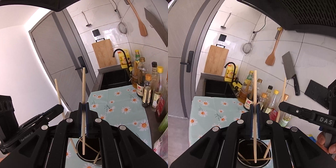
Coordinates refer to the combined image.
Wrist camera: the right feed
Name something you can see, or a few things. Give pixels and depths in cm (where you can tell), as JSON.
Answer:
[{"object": "pale wooden chopstick", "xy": [255, 87]}, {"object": "round dark holder", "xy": [246, 147], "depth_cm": 19.3}, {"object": "cleaver", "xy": [290, 70], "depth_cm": 45.3}]

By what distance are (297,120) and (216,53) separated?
106.3 centimetres

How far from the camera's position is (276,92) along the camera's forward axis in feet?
1.57

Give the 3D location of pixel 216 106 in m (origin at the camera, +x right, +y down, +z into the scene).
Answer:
(-0.259, 0.158, 0.512)

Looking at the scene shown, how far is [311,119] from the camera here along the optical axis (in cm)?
8.3

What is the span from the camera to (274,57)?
1.950 ft

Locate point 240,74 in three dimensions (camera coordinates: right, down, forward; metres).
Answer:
(-0.166, -0.130, 1.096)

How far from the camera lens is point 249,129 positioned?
0.07 m

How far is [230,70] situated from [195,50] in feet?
1.87

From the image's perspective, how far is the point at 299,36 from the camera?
40.8cm

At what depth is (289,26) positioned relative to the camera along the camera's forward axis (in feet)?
1.37

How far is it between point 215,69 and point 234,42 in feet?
1.42

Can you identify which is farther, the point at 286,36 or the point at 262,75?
the point at 262,75

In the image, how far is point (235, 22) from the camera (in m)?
0.81

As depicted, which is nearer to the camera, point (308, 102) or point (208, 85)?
point (308, 102)

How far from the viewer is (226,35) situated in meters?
0.85

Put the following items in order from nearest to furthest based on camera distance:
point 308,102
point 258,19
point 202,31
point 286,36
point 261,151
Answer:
point 261,151 < point 308,102 < point 286,36 < point 202,31 < point 258,19

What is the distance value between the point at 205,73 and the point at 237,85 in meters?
0.47
